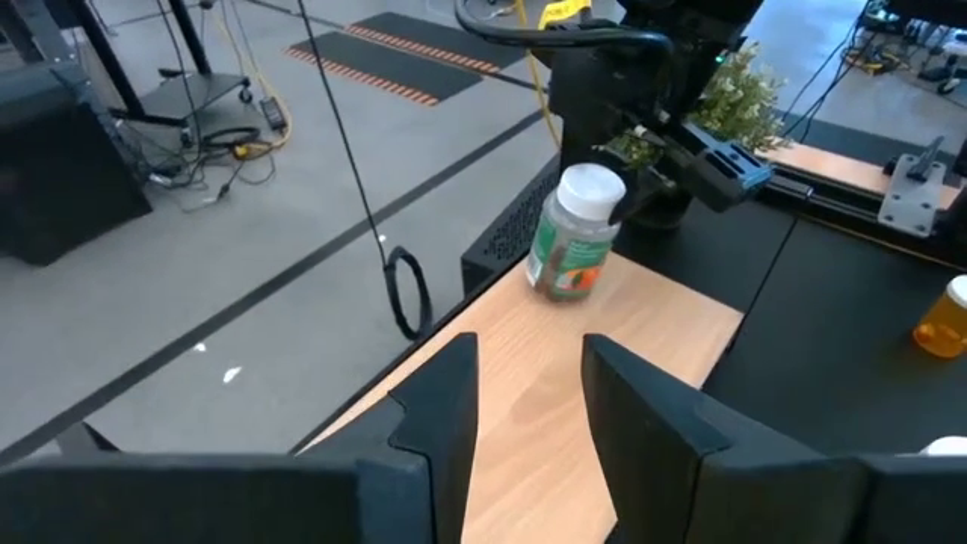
[request] teleop here, will the white-capped bottle fit between the pads at 3 centimeters open?
[A] No
[B] Yes
[reply] A
[request] how long the white-capped bottle is?
[A] 12 centimeters
[B] 24 centimeters
[reply] A
[request] Camera-to-white-capped bottle range?
[A] 38 centimeters
[B] 18 centimeters
[reply] A
